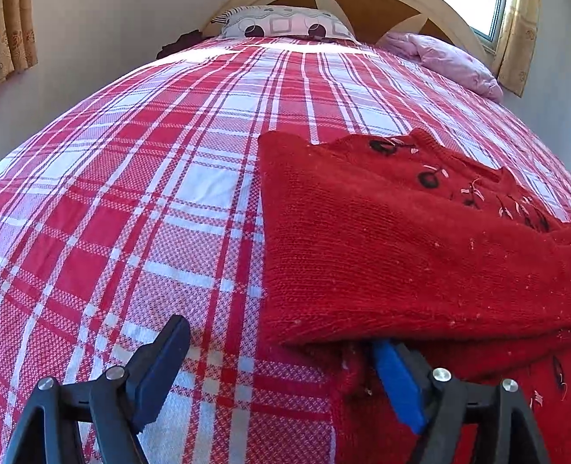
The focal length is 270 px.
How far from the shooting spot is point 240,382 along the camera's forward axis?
0.099 metres

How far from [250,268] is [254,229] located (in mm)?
30

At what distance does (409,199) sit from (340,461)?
15.3cm

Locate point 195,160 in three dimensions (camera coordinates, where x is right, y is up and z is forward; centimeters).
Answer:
(-7.3, 6.0, 20.7)

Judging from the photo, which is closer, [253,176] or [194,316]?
[194,316]

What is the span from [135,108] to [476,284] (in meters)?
0.384

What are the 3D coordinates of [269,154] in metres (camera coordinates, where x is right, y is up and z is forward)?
(-0.010, 0.053, 0.177)

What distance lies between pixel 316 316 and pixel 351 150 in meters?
0.170

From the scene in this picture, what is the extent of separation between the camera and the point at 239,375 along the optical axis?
102 millimetres

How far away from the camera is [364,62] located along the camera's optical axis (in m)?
0.632

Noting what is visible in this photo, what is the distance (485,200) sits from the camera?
20.3cm

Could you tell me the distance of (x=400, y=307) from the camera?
10.0cm

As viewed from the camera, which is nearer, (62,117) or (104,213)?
(104,213)

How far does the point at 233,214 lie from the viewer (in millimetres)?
169

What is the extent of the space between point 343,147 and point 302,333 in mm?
178

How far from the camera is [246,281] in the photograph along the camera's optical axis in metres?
0.135

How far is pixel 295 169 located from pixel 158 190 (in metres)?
0.099

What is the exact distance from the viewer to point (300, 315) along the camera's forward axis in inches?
3.93

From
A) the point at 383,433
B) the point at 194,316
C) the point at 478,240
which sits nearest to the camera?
the point at 383,433

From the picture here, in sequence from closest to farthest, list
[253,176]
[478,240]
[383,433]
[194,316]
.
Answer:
[383,433]
[194,316]
[478,240]
[253,176]

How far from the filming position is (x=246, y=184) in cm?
19.2

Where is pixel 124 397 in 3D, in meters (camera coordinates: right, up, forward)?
(-0.047, -0.048, 0.057)

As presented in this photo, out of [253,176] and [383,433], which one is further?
[253,176]
